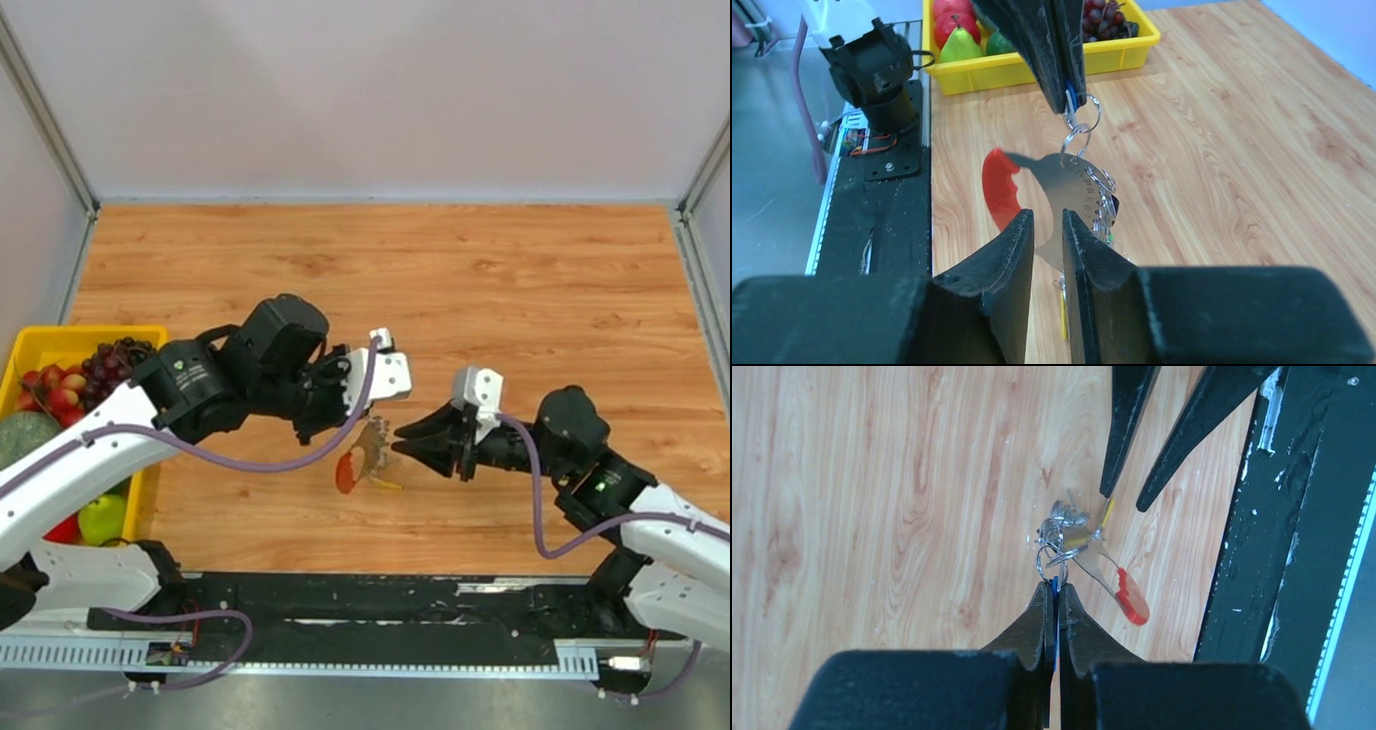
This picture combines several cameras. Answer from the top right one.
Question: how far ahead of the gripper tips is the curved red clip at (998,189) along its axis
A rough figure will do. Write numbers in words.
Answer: Two inches

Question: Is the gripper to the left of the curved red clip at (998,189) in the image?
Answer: No

